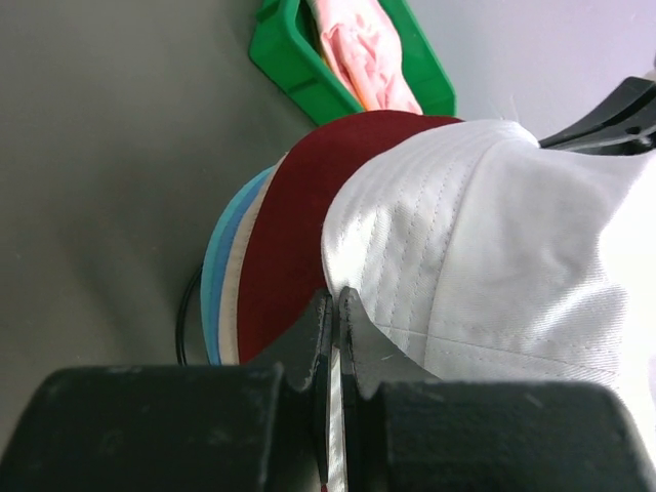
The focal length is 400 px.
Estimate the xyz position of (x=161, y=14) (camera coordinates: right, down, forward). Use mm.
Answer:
(-128, -173, 295)

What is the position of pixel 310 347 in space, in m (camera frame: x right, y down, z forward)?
(-0.005, 0.023, 0.089)

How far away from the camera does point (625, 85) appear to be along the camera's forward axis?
0.285 metres

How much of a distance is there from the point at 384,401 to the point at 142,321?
0.259m

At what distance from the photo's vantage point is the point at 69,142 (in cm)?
23.4

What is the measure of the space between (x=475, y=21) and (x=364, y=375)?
0.765m

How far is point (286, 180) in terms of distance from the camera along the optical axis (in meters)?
0.174

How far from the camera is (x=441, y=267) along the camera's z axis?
15.4 cm

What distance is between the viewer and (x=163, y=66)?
0.958 feet

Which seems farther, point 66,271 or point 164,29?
point 164,29

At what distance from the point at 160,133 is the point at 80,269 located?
4.34 inches

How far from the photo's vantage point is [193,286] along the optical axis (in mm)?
289

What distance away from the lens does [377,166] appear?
161mm

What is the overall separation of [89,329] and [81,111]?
5.19 inches

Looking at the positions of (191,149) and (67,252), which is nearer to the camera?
(67,252)

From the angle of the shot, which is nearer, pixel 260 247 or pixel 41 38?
pixel 260 247

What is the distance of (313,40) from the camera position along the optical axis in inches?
17.62

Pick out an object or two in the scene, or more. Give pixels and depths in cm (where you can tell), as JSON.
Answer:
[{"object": "white hat", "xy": [492, 246], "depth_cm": 15.4}, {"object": "black wire ring", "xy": [182, 317]}]
